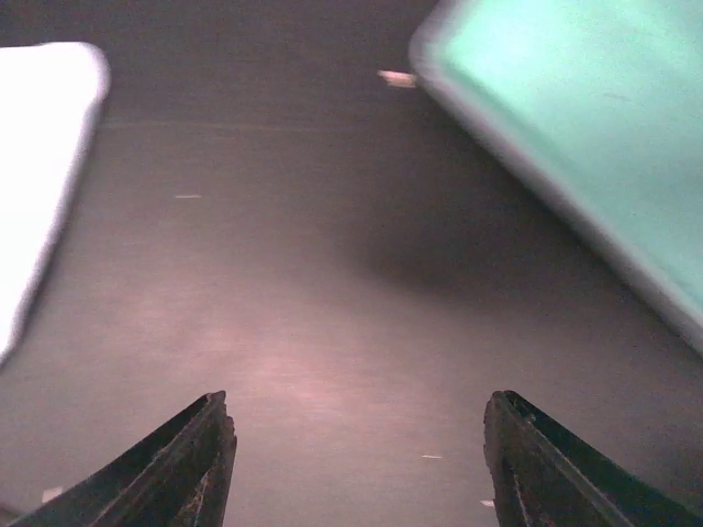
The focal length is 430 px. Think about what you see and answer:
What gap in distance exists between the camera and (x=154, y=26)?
0.151 metres

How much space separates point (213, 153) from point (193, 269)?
44mm

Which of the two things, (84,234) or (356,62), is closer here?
(356,62)

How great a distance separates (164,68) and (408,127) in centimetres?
9.0

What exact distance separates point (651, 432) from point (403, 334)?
95mm

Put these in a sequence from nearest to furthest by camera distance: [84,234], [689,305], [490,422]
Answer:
[490,422] < [689,305] < [84,234]

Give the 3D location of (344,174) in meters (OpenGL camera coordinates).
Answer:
(-0.001, 0.032, -0.151)

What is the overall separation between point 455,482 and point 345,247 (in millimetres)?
99

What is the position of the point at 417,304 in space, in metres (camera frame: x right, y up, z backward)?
(0.025, -0.014, -0.155)

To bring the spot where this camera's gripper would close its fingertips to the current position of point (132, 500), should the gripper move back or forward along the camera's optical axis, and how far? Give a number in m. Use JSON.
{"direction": "back", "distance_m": 0.041}

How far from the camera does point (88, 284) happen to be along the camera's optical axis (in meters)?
0.168

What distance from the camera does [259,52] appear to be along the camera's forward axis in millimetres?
148

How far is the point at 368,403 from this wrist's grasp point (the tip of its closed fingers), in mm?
69

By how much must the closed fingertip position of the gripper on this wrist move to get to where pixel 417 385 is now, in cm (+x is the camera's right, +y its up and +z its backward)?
(2.3, -1.1, -6.3)

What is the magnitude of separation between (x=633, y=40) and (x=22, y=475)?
286 mm

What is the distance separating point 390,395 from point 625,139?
11.8 centimetres

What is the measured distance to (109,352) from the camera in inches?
6.74

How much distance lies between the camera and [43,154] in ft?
0.531

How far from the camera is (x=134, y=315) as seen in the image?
0.550 ft

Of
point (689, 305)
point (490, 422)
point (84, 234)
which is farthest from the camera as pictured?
point (84, 234)

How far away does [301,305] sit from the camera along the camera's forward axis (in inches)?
6.28

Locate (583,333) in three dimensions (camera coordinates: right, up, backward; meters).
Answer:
(0.083, -0.024, -0.149)

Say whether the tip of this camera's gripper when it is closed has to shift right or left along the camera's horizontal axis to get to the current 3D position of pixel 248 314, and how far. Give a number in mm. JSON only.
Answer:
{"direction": "left", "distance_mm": 40}

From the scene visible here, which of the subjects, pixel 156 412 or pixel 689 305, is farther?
pixel 156 412

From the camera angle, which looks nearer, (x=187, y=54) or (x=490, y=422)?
(x=490, y=422)

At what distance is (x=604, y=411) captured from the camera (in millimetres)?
152

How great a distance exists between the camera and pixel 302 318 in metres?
0.160
